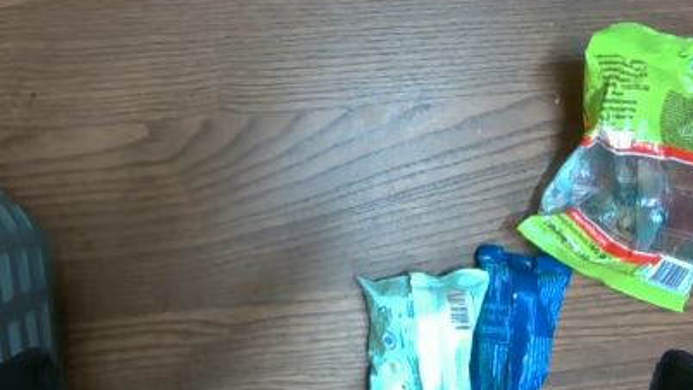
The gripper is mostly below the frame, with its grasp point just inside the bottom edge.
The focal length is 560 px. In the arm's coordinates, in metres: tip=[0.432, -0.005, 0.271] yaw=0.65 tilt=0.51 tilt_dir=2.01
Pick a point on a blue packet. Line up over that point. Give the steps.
Blue packet: at (519, 316)
Where the gripper would land: (295, 249)
Offset right in the image ≈ 0.142 m
Offset up in the image ≈ -0.040 m
Image right, in the arm's axes = (cos(yaw), sin(yaw)) = (cos(0.65), sin(0.65)) = (0.796, 0.605)
Image up, in the arm's axes = (-sin(yaw), cos(yaw)) = (-0.605, 0.796)
Move = offset right × image right + offset up × image up = 0.142 × (0.796, 0.605) + (-0.040) × (-0.605, 0.796) = (0.137, 0.054) m
Target = tip + move = (0.432, -0.005) + (0.137, 0.054) = (0.569, 0.049) m
Distance to move = √(0.137² + 0.054²) = 0.147 m
Lined up before moving (within 0.02 m)? 0.147 ≥ 0.02, so no
